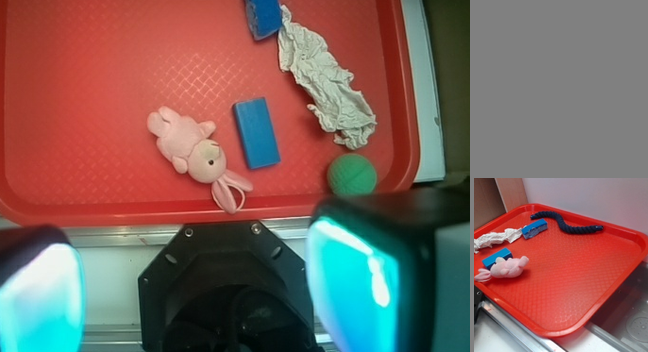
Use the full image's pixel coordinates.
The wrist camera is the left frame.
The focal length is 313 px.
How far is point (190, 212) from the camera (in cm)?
27.3
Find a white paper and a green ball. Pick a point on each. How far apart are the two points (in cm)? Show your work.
White paper: pixel (325, 83), depth ≈ 27.6 cm
Green ball: pixel (351, 174), depth ≈ 26.9 cm
Difference in the image plane ≈ 8.4 cm
Depth difference = 27.6 − 26.9 = 0.7 cm
Straight-line distance = √(difference in the image plane² + depth difference²) = √(8.4² + 0.7²) = 8.4 cm
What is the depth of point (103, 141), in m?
0.284
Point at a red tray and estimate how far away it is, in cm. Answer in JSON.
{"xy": [83, 44], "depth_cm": 28.9}
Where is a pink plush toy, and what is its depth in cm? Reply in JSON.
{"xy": [190, 150], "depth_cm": 26.5}
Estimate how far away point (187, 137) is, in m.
0.265
